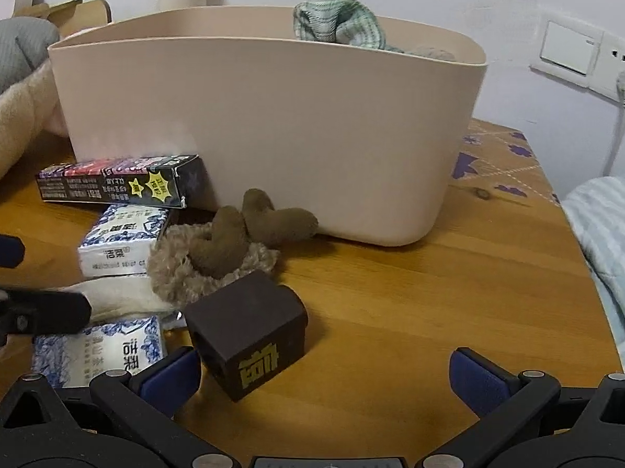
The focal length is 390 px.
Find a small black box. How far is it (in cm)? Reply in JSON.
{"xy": [247, 328], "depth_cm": 14.4}
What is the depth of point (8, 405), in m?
0.062
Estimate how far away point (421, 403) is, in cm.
16.1
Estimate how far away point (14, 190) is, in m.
0.263
